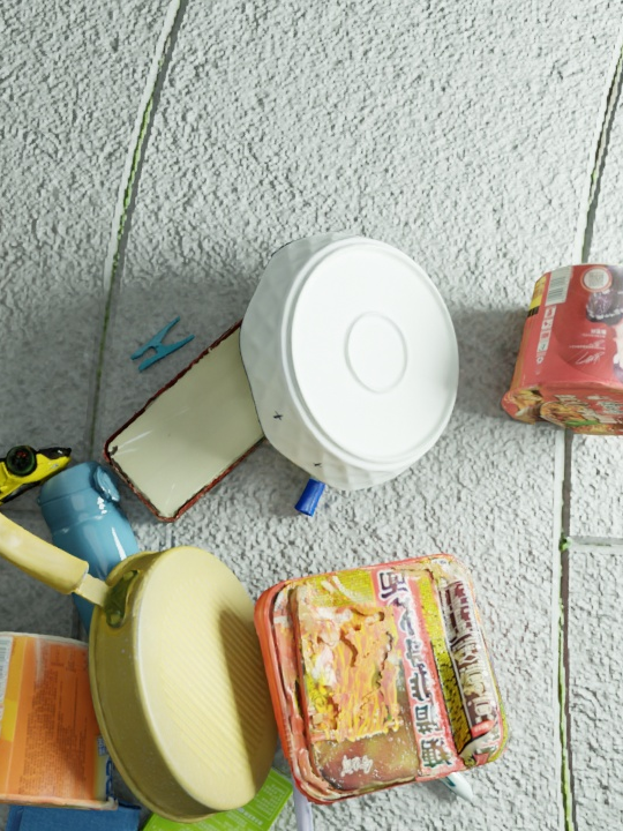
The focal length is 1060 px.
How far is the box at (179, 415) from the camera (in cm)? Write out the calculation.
Edge pixels: (102, 453), (240, 327)
Actual span ≈ 15.0 cm
Span in the image = √((240 - 102)² + (453 - 327)²) = 187 px
Distance = focal length · actual span / span in the image = 1060 · 15.0 / 187 = 85.0 cm
